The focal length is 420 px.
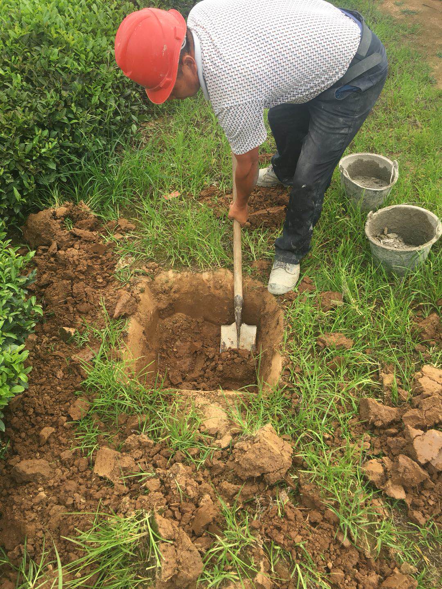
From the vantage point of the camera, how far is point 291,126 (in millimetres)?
3129

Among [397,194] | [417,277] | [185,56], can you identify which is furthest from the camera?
[397,194]

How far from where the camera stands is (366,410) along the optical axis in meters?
2.45

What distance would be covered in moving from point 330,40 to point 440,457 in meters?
2.32

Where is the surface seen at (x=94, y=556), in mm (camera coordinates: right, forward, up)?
(-605, 2010, -1251)

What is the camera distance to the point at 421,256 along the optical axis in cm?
289

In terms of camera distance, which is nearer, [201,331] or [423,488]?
[423,488]

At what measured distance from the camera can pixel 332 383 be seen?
8.63 feet

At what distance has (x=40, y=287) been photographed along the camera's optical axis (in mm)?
2984

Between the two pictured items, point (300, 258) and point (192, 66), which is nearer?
point (192, 66)

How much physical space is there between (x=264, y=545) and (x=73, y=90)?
3403 millimetres

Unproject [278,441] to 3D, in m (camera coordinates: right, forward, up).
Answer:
(0.32, 2.33, -0.81)

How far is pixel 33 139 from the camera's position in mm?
3160

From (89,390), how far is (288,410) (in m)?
1.24

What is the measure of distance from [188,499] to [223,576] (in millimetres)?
374

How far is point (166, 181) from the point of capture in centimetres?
367

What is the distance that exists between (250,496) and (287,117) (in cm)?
254

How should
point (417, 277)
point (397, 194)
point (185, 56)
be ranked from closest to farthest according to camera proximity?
point (185, 56), point (417, 277), point (397, 194)

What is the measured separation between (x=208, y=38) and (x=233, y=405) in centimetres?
202

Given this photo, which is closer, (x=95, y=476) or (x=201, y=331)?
(x=95, y=476)

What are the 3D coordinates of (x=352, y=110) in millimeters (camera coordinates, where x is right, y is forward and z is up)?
(812, 2604, 1141)

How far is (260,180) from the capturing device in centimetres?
368

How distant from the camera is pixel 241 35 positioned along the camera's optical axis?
2096mm
